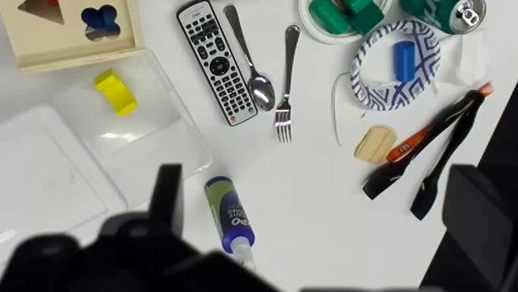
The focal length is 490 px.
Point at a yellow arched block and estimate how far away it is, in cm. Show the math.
Pixel: (116, 93)
Edges: (100, 74), (131, 112)
Span in pixels = sqrt((131 - 100)^2 + (112 - 74)^2) = 49 px
Physical span: about 6.8 cm
Distance from the camera = focal length * physical span / span in pixels = 490 * 6.8 / 49 = 68.0 cm
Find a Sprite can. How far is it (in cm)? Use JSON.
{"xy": [440, 2], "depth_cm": 65.8}
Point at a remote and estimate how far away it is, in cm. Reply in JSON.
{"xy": [219, 63], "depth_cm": 71.0}
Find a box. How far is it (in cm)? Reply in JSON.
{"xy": [171, 149], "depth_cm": 78.1}
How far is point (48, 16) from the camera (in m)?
0.520
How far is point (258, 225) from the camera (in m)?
0.905
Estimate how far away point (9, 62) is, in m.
0.665
